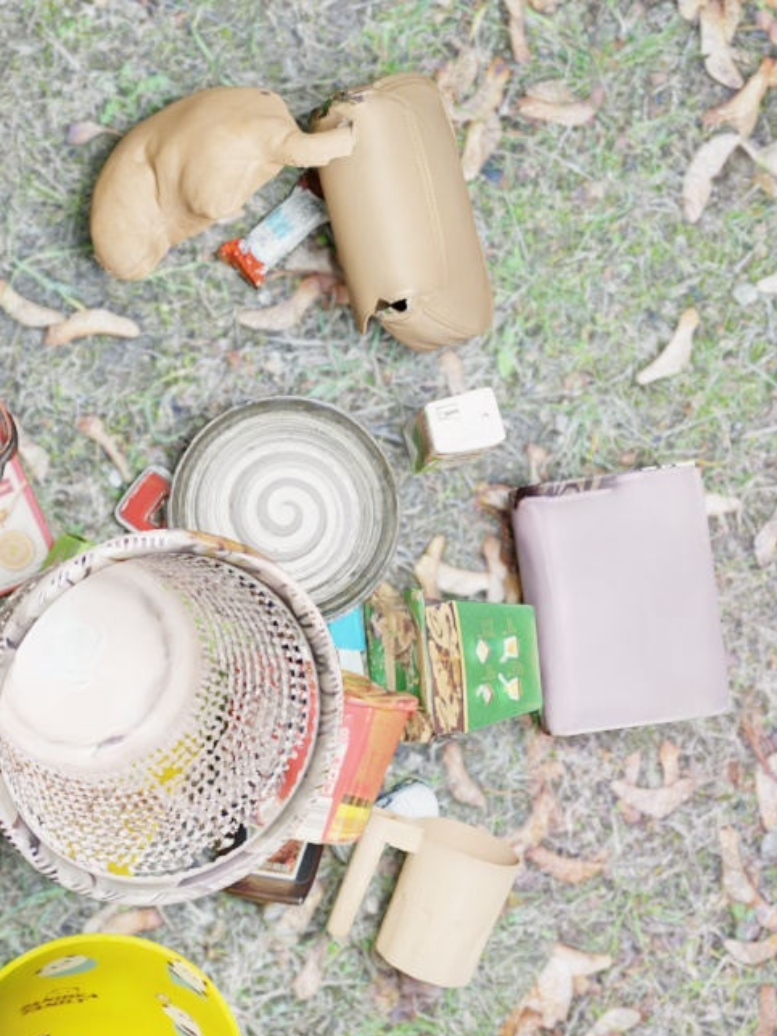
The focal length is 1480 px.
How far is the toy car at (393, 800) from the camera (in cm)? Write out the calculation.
Edge pixels: (334, 848), (440, 806)
Actual size ~ 8.9 cm
Size in pixels = sqrt((440 - 334)**2 + (848 - 806)**2) = 114 px
Depth = focal length * actual size / size in pixels = 1480 * 8.9 / 114 = 115.5 cm
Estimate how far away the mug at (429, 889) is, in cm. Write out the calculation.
Edge pixels: (463, 822), (399, 972)
Actual size ~ 12.3 cm
Size in pixels = sqrt((463 - 399)**2 + (972 - 822)**2) = 163 px
Depth = focal length * actual size / size in pixels = 1480 * 12.3 / 163 = 111.7 cm
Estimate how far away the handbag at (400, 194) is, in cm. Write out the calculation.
Edge pixels: (372, 82), (434, 350)
Actual size ~ 20.6 cm
Size in pixels = sqrt((434 - 372)**2 + (350 - 82)**2) = 275 px
Depth = focal length * actual size / size in pixels = 1480 * 20.6 / 275 = 110.9 cm
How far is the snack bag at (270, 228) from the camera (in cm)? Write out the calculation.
Edge pixels: (227, 264), (319, 177)
Actual size ~ 9.8 cm
Size in pixels = sqrt((319 - 227)**2 + (264 - 177)**2) = 127 px
Depth = focal length * actual size / size in pixels = 1480 * 9.8 / 127 = 114.2 cm
